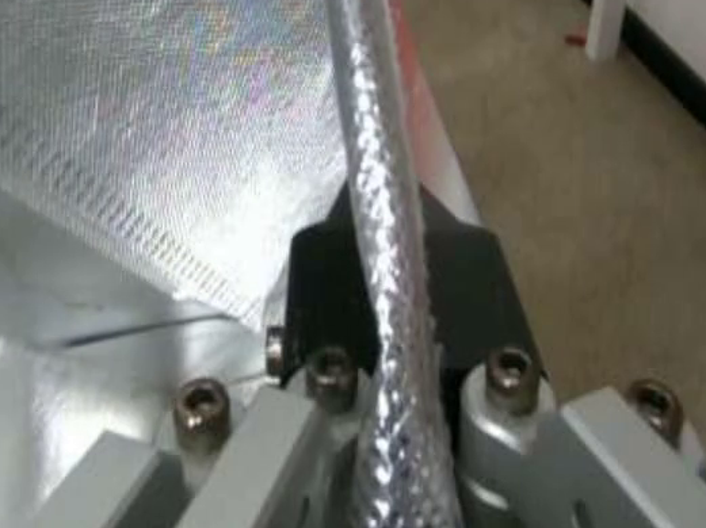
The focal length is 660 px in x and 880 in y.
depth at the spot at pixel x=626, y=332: 85.0 cm
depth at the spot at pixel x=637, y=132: 106.8 cm
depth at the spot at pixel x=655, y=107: 110.1 cm
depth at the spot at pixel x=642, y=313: 86.8 cm
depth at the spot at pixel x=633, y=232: 94.9 cm
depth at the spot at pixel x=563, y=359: 81.8 cm
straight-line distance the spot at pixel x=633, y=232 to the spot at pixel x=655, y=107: 24.6 cm
